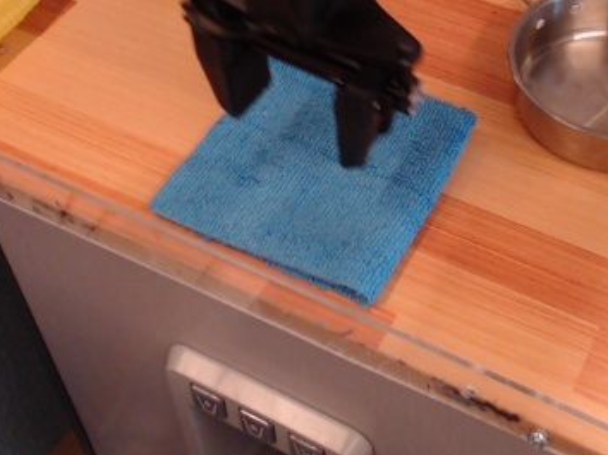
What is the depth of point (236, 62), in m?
0.41
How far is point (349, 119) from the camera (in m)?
0.38
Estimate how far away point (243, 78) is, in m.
0.42
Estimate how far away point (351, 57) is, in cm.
38.5
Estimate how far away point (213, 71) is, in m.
0.41
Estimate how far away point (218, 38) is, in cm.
39.4
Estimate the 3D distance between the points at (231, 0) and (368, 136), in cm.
7.1
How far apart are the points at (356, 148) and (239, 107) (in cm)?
6.0
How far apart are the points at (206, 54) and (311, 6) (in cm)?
6.3
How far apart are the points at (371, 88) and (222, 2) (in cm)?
7.0
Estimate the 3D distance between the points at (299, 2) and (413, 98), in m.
0.06
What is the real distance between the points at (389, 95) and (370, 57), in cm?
1.5
